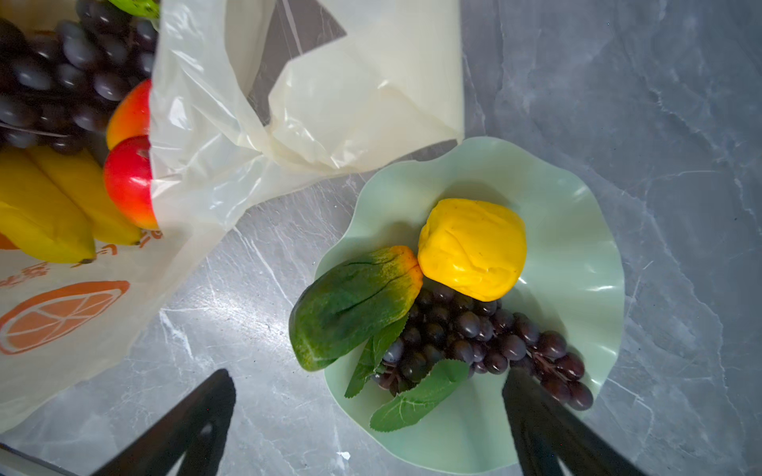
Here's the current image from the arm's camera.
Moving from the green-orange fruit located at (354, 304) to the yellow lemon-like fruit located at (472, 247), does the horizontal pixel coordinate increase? Yes.
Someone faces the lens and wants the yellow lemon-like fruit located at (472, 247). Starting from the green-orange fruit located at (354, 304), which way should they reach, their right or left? Left.
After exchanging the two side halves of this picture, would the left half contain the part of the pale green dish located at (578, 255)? Yes.
